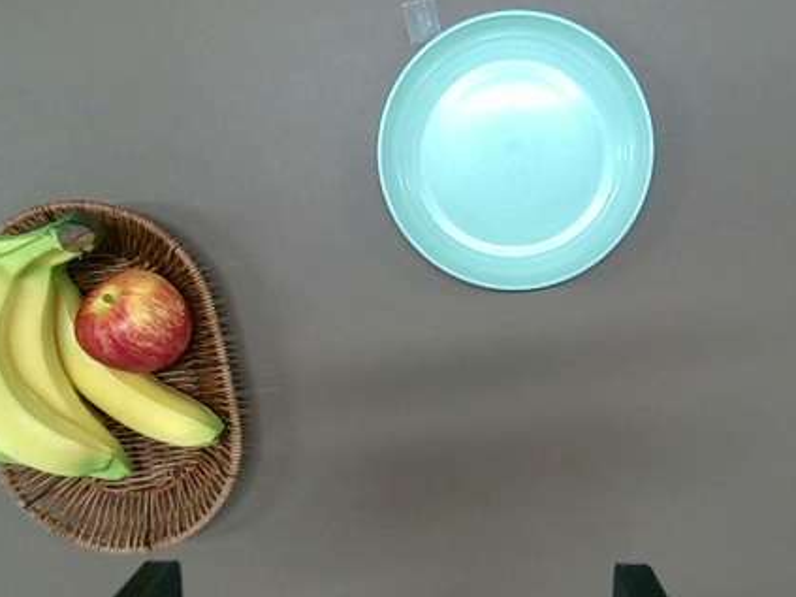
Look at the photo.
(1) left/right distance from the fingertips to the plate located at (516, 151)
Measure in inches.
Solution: The off-center distance of the plate from the gripper centerline is 2.4 inches right.
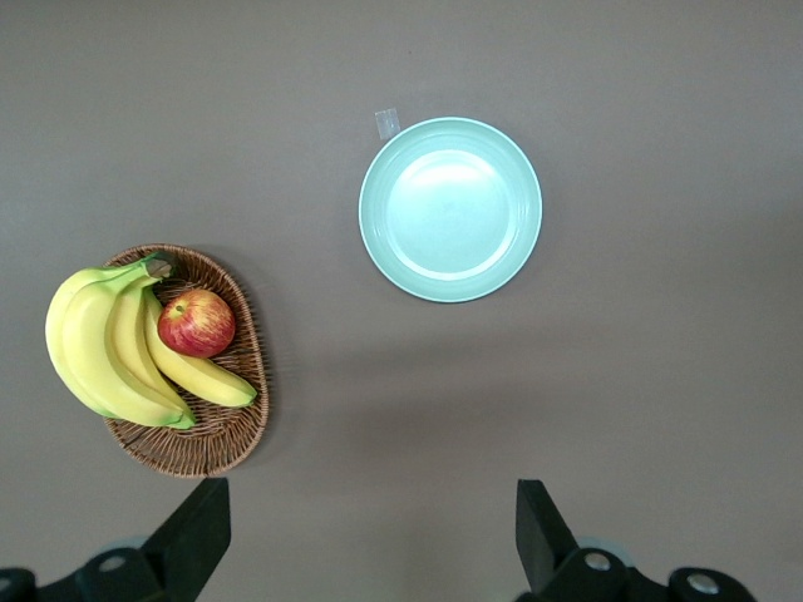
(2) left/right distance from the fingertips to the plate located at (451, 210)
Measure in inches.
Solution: The off-center distance of the plate from the gripper centerline is 2.4 inches right.
